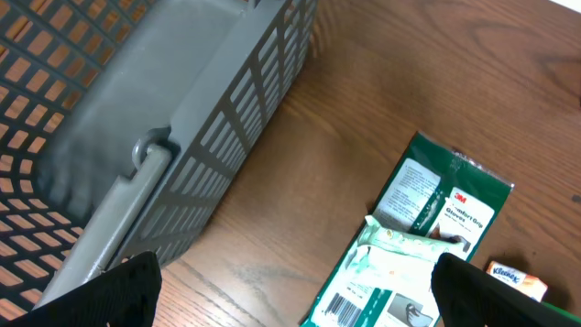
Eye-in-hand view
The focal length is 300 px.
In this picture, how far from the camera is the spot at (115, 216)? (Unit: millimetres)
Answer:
The distance between the lens and the spot at (115, 216) is 130 mm.
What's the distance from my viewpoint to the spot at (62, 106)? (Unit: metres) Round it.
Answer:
The distance between the lens and the spot at (62, 106) is 0.37 m.
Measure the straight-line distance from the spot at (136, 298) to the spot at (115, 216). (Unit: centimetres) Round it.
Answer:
The spot at (115, 216) lies at a distance from the spot at (136, 298) of about 6 cm.
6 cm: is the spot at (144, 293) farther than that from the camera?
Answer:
yes
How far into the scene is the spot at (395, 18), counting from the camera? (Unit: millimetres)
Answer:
From where the picture was taken, the spot at (395, 18) is about 447 mm away.
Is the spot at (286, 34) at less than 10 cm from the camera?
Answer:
no
